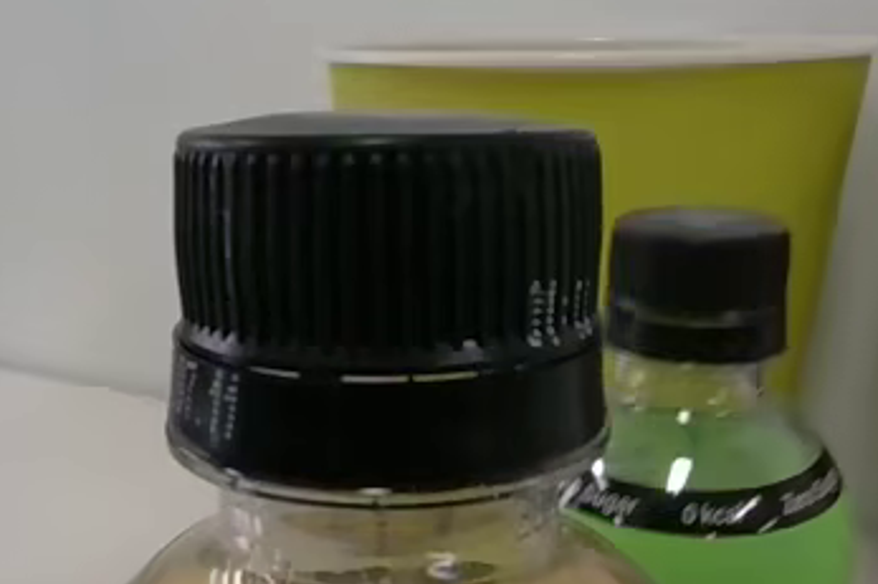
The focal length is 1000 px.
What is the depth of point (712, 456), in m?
0.17
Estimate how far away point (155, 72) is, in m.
0.57
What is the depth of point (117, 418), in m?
0.65
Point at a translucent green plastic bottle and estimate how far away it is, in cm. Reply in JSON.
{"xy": [745, 519], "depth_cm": 16.4}
